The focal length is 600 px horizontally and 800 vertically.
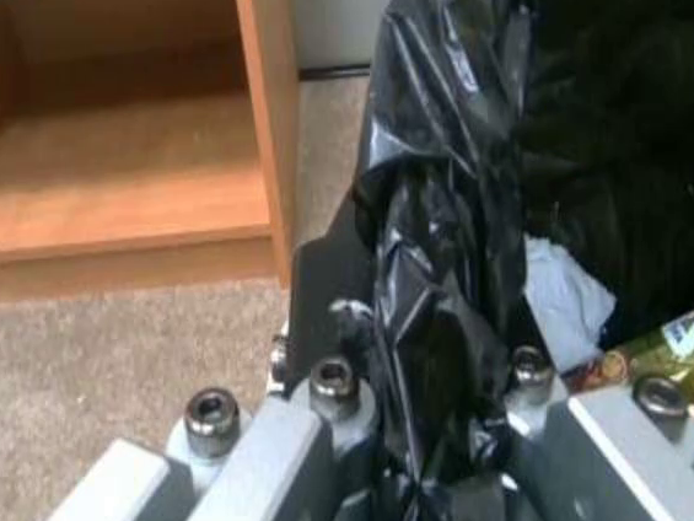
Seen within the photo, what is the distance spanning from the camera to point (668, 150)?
0.262 m

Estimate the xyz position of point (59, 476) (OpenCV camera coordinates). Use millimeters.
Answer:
(-249, 140, 514)

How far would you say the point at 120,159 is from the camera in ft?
2.194

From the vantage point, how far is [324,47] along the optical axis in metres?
0.833

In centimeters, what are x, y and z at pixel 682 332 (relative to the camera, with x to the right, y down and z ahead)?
(14.4, 2.3, 27.1)

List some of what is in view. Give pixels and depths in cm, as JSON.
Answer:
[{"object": "nightstand", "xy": [90, 159], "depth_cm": 67.2}, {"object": "white tissue", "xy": [569, 305], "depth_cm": 32.3}]

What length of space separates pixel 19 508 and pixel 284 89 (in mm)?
398

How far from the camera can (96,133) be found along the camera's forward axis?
0.701 metres

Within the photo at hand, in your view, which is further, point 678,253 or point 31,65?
point 31,65

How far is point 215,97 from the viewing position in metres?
0.728

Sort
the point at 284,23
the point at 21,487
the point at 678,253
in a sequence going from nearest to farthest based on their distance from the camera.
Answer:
the point at 678,253 → the point at 21,487 → the point at 284,23

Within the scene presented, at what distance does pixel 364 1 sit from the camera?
0.797 metres

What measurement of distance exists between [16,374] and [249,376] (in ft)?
0.772

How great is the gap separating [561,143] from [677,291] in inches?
3.46

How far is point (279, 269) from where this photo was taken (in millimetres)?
618

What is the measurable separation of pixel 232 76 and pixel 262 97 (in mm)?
261

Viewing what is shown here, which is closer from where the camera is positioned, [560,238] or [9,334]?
[560,238]

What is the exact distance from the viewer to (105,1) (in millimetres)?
769
